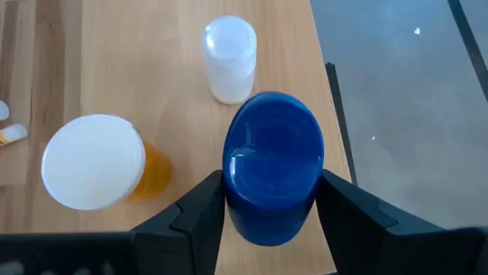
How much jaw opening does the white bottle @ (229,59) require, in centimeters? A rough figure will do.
~3 cm
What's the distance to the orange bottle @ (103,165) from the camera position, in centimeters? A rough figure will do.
~11 cm
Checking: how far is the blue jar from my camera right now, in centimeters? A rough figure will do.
~9 cm
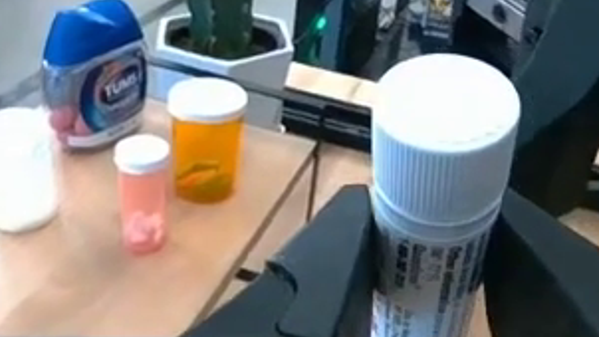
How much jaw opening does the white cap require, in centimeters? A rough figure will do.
~2 cm
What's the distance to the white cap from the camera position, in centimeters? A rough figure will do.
~8 cm
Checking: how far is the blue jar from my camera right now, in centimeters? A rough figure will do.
~40 cm
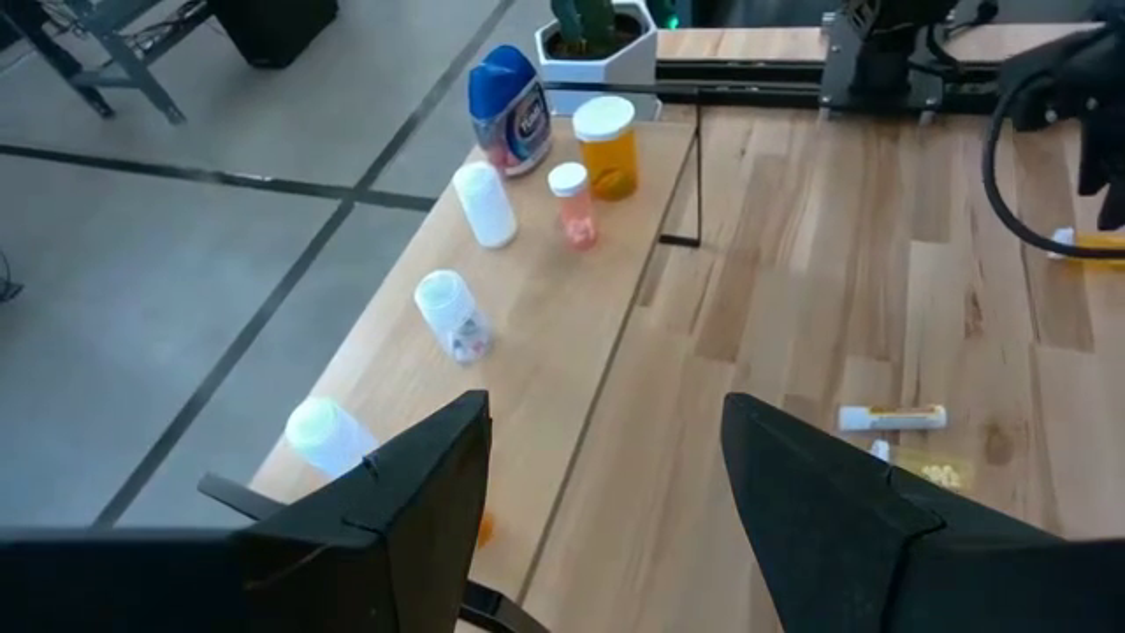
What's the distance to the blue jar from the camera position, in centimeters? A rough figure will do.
~44 cm
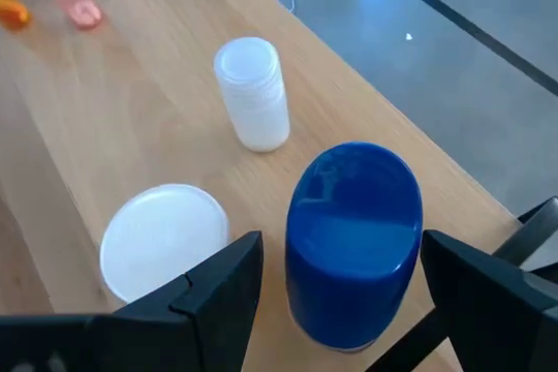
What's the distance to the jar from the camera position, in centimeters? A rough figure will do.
~9 cm
